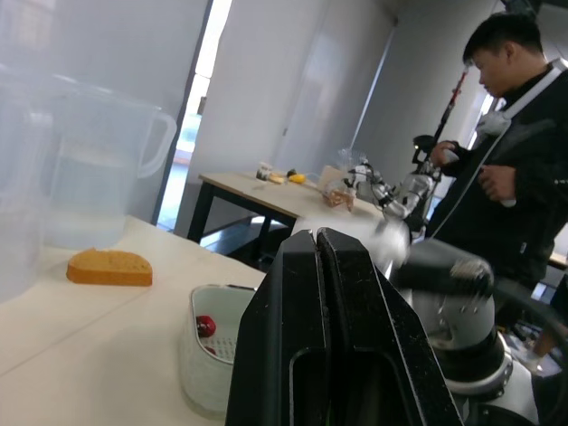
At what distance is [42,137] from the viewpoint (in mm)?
362

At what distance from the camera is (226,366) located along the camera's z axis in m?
0.34

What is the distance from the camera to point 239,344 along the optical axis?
0.208 ft

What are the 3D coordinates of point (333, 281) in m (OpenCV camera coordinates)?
(0.009, 0.013, 0.068)

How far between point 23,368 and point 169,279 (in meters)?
0.26

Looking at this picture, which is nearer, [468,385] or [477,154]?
[468,385]

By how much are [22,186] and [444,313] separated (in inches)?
16.38

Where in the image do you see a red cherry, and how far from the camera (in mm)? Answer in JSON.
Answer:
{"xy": [206, 325], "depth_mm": 432}

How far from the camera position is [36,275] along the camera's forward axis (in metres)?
0.47

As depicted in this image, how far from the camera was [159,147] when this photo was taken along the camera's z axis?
67.6 cm

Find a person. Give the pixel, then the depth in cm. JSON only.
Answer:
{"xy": [509, 179], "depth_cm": 91.0}

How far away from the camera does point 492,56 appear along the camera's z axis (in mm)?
1013

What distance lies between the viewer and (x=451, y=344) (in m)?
0.25

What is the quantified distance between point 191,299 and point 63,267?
0.25 metres

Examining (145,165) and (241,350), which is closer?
(241,350)

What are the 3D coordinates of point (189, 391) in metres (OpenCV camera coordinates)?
(-0.095, 0.178, 0.354)

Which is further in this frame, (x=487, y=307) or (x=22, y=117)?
(x=22, y=117)

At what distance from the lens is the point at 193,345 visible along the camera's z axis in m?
0.35

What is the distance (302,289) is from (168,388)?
1.215 ft
